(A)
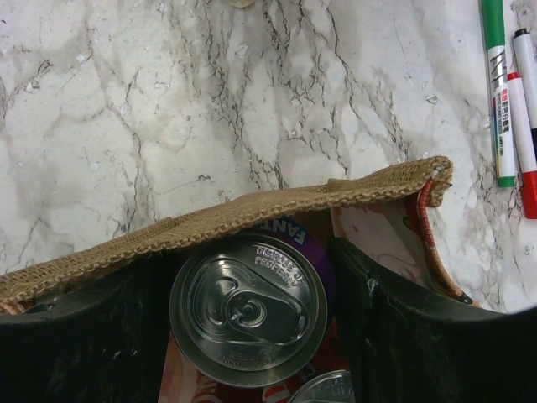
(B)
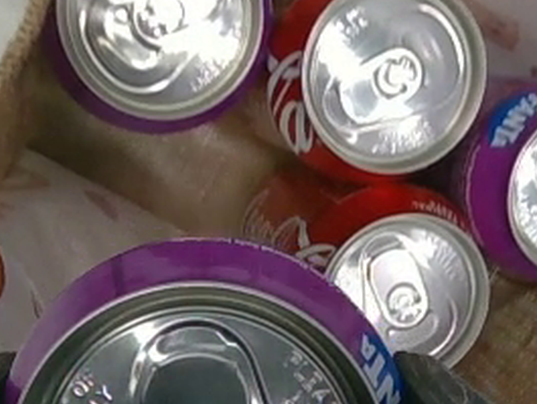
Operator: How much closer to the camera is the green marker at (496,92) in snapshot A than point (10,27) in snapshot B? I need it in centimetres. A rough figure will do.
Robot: 8 cm
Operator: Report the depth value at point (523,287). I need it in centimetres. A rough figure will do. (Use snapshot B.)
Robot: 31 cm
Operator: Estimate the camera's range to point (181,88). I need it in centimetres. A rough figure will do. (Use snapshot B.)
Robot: 21 cm
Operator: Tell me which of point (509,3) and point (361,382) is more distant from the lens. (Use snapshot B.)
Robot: point (509,3)
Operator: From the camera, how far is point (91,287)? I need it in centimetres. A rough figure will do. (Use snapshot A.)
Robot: 9 cm
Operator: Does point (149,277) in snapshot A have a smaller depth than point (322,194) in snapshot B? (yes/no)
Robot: yes
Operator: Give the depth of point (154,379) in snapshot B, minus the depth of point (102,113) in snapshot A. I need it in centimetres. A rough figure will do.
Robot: -14 cm
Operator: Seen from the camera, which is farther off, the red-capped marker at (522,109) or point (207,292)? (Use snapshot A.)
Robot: the red-capped marker at (522,109)
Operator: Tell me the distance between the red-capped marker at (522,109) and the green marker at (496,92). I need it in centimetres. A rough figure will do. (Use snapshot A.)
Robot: 2 cm
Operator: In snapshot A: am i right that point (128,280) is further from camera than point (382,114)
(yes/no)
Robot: no
